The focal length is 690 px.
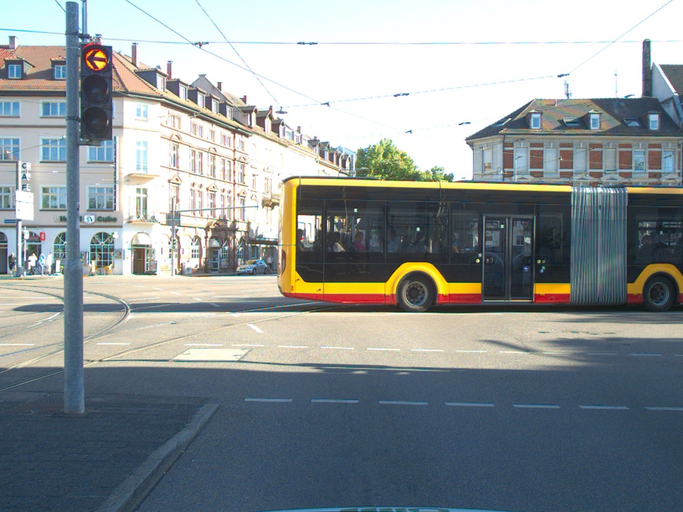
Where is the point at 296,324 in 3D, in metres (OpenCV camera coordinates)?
(-0.90, 1.31, 13.85)

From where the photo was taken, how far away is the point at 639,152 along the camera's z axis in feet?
190

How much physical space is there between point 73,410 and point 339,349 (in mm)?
4884

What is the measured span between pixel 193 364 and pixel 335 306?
954 cm

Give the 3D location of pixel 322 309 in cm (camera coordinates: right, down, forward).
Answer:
(-47, 130, 1743)

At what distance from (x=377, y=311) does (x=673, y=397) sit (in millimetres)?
10060

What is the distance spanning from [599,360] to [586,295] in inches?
326

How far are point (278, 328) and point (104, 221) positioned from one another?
159ft

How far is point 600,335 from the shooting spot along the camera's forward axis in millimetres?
12941

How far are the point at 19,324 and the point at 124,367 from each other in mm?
6390

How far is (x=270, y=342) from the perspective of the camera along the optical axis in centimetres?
1116

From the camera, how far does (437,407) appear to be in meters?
6.87

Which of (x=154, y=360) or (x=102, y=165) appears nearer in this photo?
(x=154, y=360)

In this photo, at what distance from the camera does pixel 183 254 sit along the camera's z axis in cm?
6323

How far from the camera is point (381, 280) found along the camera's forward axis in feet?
56.0

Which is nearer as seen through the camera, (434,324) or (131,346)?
(131,346)

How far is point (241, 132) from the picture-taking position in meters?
74.0

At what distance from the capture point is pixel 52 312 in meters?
16.8

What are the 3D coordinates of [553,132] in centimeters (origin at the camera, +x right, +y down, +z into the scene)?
(1769, -983, 5703)

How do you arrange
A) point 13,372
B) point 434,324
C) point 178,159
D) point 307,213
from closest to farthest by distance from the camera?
1. point 13,372
2. point 434,324
3. point 307,213
4. point 178,159

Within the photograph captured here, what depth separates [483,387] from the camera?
309 inches

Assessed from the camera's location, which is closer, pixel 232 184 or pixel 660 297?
pixel 660 297

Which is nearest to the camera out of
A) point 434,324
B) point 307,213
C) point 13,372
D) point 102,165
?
point 13,372
